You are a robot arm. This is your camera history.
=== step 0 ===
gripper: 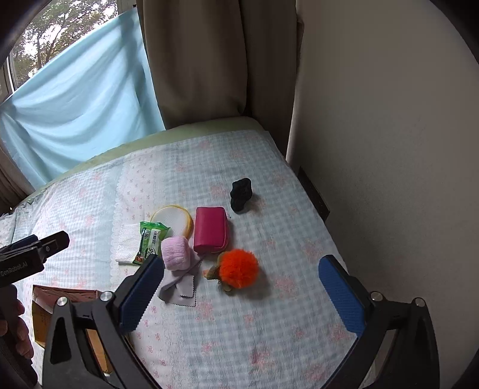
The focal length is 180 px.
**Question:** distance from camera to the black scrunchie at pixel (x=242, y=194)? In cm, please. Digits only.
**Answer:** 42.7

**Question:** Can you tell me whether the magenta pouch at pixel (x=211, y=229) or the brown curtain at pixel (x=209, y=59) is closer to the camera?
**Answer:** magenta pouch

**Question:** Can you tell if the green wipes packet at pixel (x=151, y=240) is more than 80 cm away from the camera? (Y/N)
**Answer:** N

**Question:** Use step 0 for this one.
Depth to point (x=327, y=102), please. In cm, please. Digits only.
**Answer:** 46.5

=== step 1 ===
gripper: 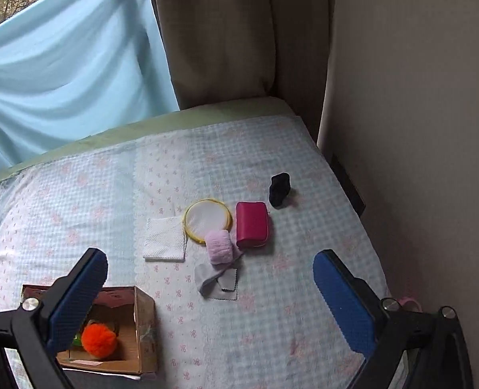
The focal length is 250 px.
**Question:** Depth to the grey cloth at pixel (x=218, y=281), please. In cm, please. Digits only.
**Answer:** 48.2

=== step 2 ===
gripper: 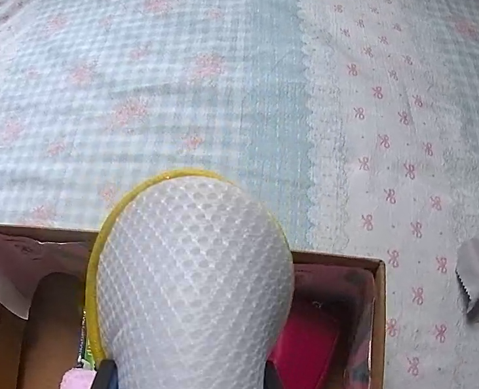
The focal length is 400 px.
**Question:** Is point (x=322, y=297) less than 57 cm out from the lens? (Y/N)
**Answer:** Y

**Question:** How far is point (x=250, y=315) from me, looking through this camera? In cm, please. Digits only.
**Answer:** 10.9

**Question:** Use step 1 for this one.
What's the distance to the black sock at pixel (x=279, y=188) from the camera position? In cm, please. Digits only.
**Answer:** 57.3

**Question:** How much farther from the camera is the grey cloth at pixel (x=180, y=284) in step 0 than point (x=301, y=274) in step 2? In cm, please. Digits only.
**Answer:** 6.8

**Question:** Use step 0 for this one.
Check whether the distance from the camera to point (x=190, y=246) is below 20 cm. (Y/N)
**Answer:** N

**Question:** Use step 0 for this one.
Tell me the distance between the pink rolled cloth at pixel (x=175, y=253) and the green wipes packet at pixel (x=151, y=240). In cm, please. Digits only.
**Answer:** 7.2

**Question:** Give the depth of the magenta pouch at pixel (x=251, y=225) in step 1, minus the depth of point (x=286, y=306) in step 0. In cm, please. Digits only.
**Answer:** 20.9

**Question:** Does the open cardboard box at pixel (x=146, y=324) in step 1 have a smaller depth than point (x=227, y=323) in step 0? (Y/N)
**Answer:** N

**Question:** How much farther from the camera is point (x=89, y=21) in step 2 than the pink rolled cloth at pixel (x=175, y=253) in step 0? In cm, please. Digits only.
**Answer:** 20.8

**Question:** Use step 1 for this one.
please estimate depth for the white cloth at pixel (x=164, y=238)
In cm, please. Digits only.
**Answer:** 55.4

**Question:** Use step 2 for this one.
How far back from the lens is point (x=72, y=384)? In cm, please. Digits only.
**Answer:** 23.8

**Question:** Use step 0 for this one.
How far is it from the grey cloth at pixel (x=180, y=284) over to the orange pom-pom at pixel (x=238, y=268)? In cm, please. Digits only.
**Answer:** 13.5

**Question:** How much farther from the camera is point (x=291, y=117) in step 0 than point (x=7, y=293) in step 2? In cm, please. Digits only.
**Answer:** 41.4

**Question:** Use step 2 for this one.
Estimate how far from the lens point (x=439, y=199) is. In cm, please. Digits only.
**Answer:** 35.8

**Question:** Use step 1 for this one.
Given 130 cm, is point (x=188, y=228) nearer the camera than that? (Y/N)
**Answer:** Y

